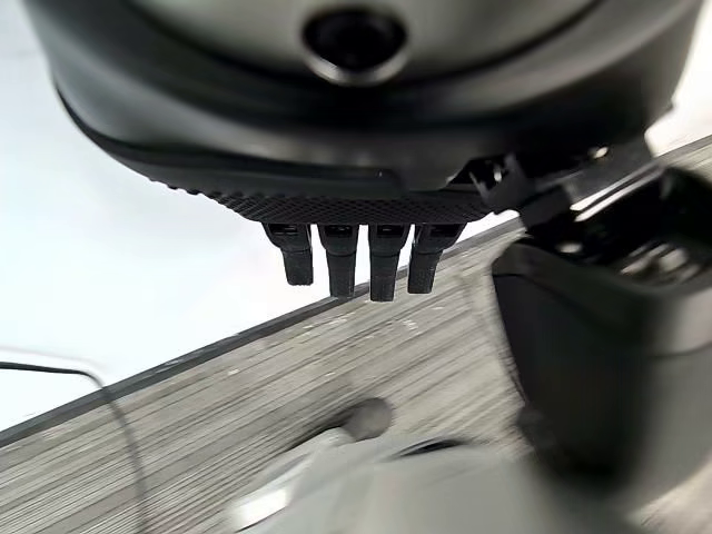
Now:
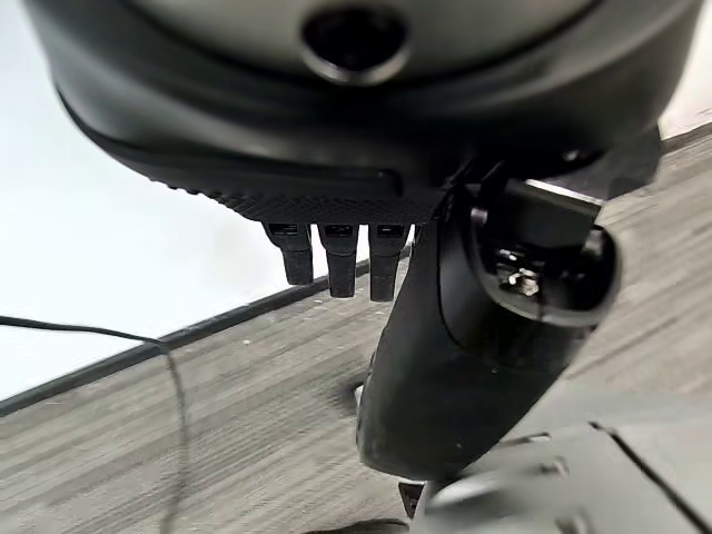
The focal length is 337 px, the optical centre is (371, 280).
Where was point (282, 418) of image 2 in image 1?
[271, 451]
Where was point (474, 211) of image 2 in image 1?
moved
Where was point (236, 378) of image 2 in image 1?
[221, 412]
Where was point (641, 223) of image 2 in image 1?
hidden
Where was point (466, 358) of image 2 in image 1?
on the gripper
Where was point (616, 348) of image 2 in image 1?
hidden
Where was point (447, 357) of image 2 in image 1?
on the gripper
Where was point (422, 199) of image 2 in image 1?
on the gripper
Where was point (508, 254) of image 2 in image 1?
moved
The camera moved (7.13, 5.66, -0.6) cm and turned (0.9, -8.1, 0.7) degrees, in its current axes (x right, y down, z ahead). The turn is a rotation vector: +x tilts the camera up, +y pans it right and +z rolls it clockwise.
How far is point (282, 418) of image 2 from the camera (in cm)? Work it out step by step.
Match in image 1: (271, 451)
Lens distortion: small
Corrected for the turn = (271, 451) rotated by (-0.9, 8.1, -0.7) degrees = (323, 453)
Parallax in x = 323 - 282 = 41 px
Pixels from centre = 323 - 371 = -48 px
Depth = (focal length * move right - pixels from centre * move ahead) / parallax = (337 * 7.13 - (-48) * (-0.6)) / 41 = (2402.81 - 28.8) / 41 = 2374.01 / 41 = 57.9 cm
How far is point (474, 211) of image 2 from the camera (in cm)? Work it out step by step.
Match in image 1: it moved, so can't triangulate
Depth by eye ~ 5.7 cm
